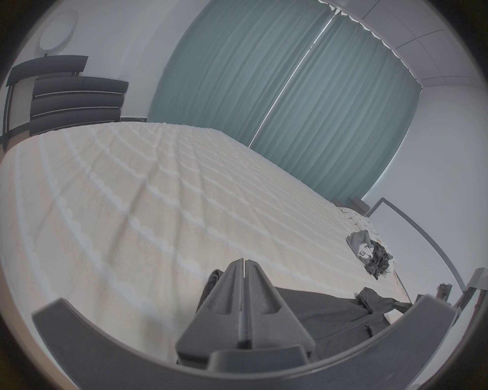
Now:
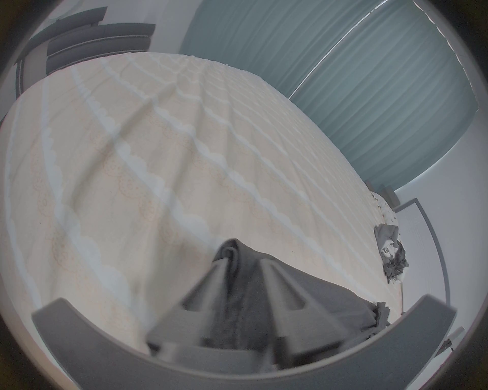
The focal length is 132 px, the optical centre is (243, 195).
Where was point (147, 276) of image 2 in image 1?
[168, 299]
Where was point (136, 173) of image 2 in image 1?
[148, 238]
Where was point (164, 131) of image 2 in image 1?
[159, 206]
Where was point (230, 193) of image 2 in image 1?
[210, 242]
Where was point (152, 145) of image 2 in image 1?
[153, 217]
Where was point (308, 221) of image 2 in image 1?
[271, 250]
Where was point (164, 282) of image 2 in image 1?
[179, 302]
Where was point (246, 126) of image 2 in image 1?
[214, 189]
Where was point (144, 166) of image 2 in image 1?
[152, 233]
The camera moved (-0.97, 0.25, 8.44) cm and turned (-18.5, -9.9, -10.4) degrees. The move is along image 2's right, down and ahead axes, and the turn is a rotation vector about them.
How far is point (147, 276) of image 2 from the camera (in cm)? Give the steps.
Match in image 1: (168, 299)
Lens distortion: too large to triangulate
Estimated depth ≈ 7.0 cm
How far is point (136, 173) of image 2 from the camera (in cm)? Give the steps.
Match in image 1: (148, 238)
Lens distortion: too large to triangulate
Estimated depth ≈ 9.9 cm
